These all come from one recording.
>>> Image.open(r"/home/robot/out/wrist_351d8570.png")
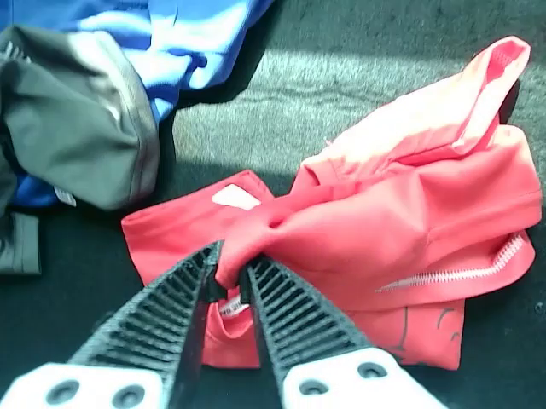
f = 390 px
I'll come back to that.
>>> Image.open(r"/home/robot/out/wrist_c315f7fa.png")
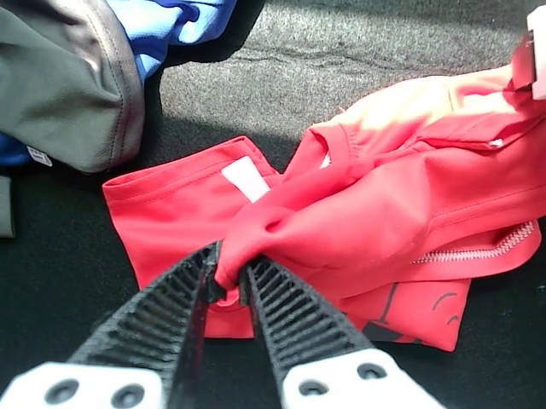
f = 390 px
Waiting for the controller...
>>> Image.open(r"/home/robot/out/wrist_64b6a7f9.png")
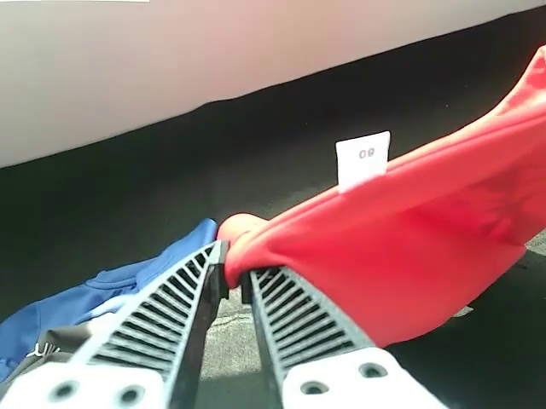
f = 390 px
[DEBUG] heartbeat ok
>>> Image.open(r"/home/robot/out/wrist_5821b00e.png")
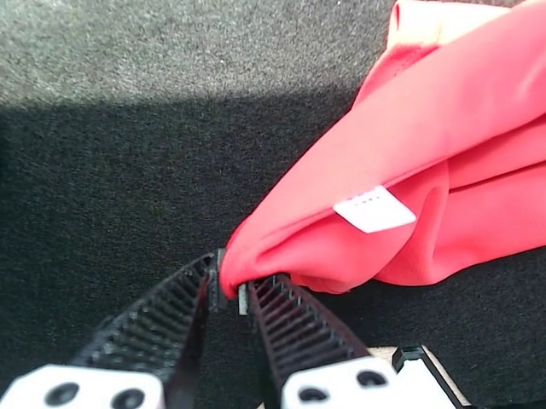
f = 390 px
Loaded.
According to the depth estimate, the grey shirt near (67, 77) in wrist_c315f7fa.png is 23 cm from the camera.
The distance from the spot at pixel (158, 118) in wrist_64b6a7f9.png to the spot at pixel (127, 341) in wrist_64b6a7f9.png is 47 cm.
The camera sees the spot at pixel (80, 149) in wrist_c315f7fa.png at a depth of 24 cm.
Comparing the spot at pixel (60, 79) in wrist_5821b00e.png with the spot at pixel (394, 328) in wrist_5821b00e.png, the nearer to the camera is the spot at pixel (60, 79) in wrist_5821b00e.png.
